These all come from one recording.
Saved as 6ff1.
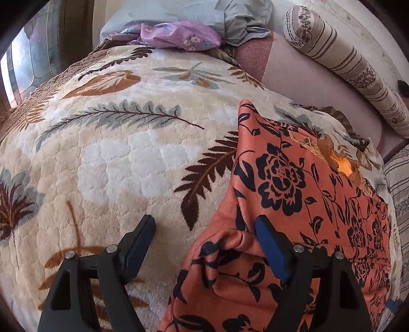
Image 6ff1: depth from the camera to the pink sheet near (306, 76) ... 33.0 centimeters.
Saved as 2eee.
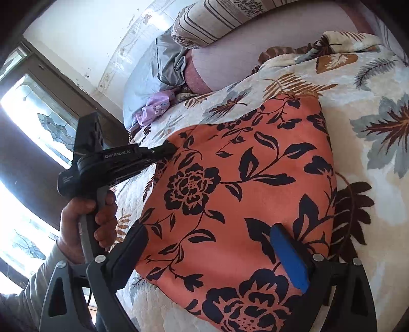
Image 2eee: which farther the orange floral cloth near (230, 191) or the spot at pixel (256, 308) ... The orange floral cloth near (230, 191).
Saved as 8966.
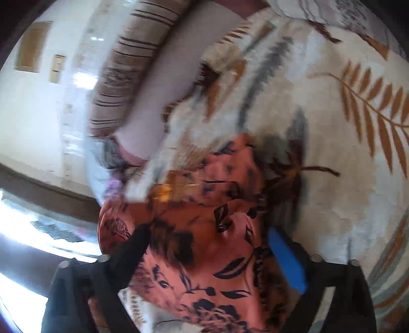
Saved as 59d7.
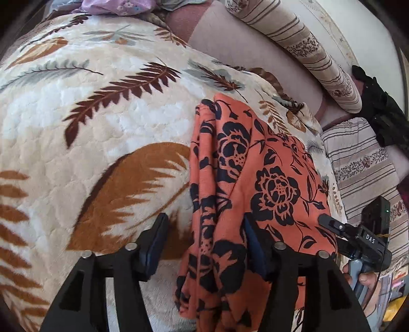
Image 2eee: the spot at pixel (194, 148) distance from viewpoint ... 22.1 centimeters.
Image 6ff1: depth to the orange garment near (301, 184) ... 14.8 centimeters.
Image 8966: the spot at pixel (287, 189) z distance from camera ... 14.1 centimeters.
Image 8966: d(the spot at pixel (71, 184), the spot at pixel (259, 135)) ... 156.9 centimeters.
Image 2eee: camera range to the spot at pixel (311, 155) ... 11.4 centimeters.
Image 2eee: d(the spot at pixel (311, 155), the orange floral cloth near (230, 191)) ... 8.3 centimeters.
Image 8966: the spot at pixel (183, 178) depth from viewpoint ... 28.4 centimeters.
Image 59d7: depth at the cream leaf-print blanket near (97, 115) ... 12.8 centimeters.
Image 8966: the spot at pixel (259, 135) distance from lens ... 18.8 centimeters.
